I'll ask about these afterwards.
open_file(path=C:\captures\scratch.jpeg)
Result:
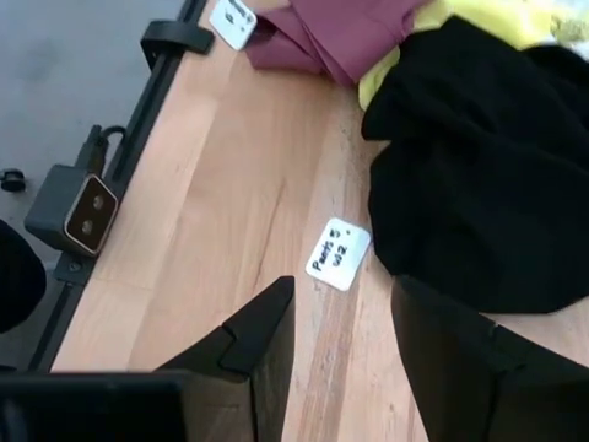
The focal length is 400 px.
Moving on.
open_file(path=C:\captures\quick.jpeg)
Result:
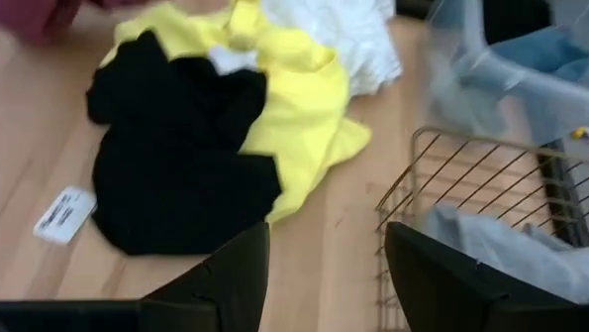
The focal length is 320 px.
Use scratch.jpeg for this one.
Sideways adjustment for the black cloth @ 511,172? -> 4.3 in right.
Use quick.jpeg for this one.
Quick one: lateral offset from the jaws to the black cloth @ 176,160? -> 4.1 in left.
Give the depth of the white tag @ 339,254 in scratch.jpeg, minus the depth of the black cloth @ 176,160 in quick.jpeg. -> 1.7 in.
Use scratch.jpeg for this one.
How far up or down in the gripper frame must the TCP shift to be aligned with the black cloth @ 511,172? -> 0.1 in up.
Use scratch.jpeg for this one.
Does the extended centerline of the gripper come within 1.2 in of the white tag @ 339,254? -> No.
